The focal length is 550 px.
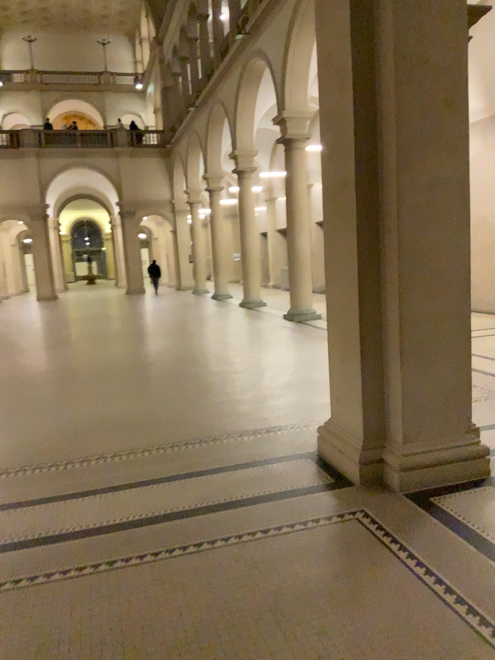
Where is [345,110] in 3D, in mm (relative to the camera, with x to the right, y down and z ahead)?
(672, -1436, 3713)

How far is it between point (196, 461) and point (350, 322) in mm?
1640

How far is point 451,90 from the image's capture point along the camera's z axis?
11.5 ft

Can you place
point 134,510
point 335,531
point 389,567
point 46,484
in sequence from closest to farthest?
point 389,567, point 335,531, point 134,510, point 46,484

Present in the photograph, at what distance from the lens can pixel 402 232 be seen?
11.6ft

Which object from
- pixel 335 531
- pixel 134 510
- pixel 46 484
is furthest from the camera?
pixel 46 484

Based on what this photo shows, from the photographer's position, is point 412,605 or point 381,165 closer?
point 412,605

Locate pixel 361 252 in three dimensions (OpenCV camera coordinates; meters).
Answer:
(0.79, -0.48, 3.76)

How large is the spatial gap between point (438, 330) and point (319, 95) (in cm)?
181

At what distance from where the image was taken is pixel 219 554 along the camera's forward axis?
2973 mm

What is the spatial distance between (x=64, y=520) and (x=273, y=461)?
1.58 m

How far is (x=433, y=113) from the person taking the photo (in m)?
3.49

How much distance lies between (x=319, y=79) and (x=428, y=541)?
3.00 metres

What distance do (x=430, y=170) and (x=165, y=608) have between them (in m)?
2.96

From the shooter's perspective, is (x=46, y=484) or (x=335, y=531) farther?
(x=46, y=484)

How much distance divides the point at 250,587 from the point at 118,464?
79.8 inches

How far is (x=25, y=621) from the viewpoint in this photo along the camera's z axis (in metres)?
2.48

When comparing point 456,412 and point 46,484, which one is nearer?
point 456,412

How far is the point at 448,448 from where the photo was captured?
3738mm

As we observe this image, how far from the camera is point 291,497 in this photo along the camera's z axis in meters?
3.62

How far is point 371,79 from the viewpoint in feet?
11.7

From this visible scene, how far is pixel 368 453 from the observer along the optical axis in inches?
150

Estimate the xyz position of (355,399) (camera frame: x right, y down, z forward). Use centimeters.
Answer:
(77, 54, 386)
